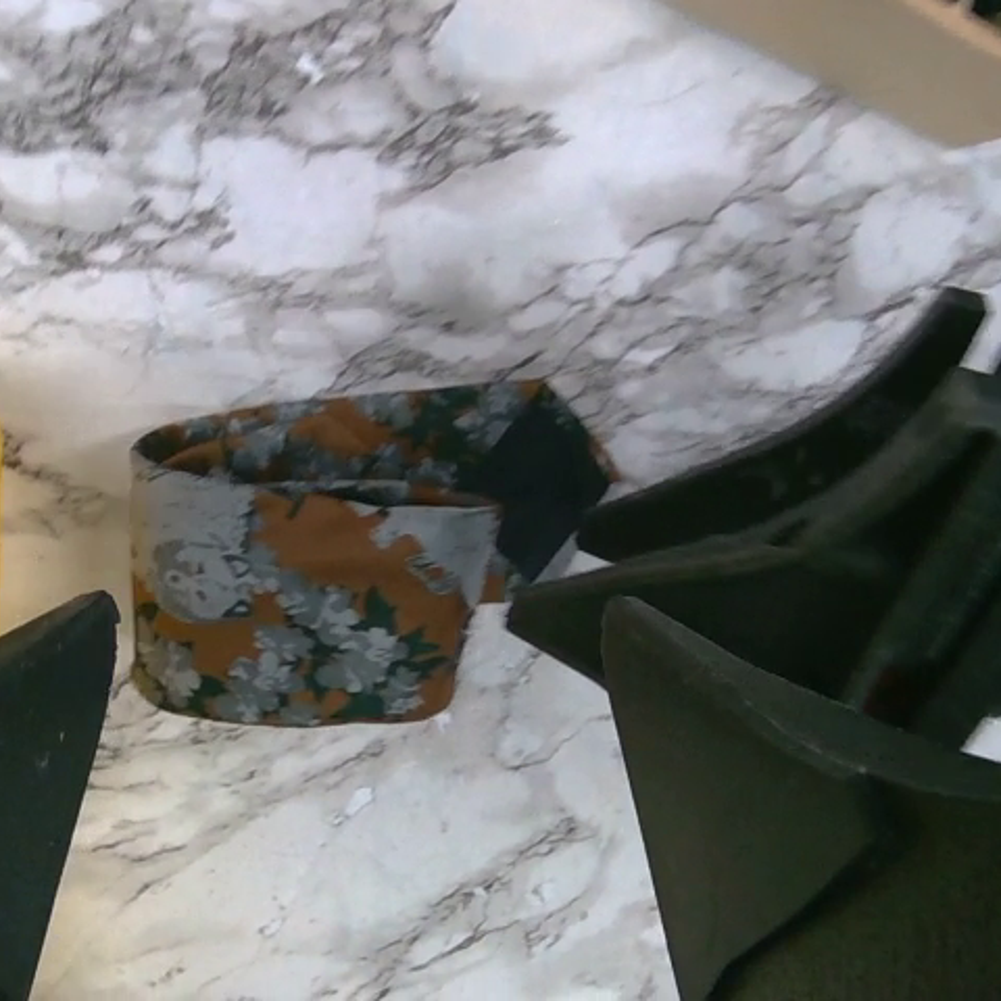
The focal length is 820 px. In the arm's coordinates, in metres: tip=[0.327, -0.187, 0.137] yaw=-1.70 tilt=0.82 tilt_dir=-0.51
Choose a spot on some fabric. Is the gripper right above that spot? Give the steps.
Fabric: pixel (320, 541)
Going straight down, the gripper lands at: (273, 554)
Gap right in the image ≈ 0.012 m
Gap up in the image ≈ 0.003 m
Image right, in the arm's axes = (cos(yaw), sin(yaw)) = (cos(-1.70), sin(-1.70)) = (-0.129, -0.992)
Image up, in the arm's axes = (-sin(yaw), cos(yaw)) = (0.992, -0.129)
Move = gap right × image right + gap up × image up = 0.012 × (-0.129, -0.992) + 0.003 × (0.992, -0.129) = (0.001, -0.012) m
Goal = tip + move = (0.327, -0.187) + (0.001, -0.012) = (0.328, -0.199) m
Distance to move = √(0.001² + (-0.012)²) = 0.012 m
Lined up (within 0.02 m)? 0.012 < 0.02, so yes
